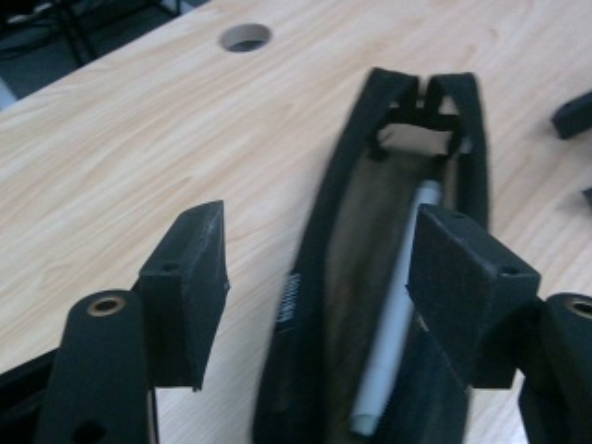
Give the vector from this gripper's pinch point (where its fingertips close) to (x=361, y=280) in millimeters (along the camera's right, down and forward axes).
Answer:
(30, 24, 107)

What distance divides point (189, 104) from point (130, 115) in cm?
4.9

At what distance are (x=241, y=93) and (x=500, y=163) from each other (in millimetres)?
198

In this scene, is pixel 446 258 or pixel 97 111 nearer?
pixel 446 258

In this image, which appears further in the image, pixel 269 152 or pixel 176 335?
pixel 269 152

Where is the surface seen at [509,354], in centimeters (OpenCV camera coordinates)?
(4.0, 2.5, 7.7)

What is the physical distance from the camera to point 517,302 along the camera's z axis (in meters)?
0.07

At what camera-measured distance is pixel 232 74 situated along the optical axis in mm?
340

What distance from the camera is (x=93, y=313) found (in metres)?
0.07

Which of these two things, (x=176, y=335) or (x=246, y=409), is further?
(x=246, y=409)

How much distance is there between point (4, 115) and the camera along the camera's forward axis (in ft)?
1.08

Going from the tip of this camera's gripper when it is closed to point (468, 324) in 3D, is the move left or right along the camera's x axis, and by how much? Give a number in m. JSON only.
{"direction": "right", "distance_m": 0.028}

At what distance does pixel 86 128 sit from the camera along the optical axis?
1.027 ft

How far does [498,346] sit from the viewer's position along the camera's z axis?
0.251 feet

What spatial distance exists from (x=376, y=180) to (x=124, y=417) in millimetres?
229

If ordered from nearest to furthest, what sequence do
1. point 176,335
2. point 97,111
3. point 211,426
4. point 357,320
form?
1. point 176,335
2. point 211,426
3. point 357,320
4. point 97,111

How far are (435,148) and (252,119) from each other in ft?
0.44

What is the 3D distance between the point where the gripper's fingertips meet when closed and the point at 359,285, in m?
0.11

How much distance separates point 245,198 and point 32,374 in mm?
200

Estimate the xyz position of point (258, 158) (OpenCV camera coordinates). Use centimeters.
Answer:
(-2.7, -4.5, 28.0)

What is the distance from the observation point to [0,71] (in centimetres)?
148.1

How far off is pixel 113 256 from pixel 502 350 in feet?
0.73

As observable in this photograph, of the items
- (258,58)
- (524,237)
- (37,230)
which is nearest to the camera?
(524,237)

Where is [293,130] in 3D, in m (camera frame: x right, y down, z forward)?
(-0.002, -0.067, 0.294)

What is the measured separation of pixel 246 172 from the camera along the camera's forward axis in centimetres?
27.3

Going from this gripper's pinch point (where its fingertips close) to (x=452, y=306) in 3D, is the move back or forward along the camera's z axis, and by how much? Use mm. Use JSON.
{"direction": "back", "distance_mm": 28}

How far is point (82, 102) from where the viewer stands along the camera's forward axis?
0.33m
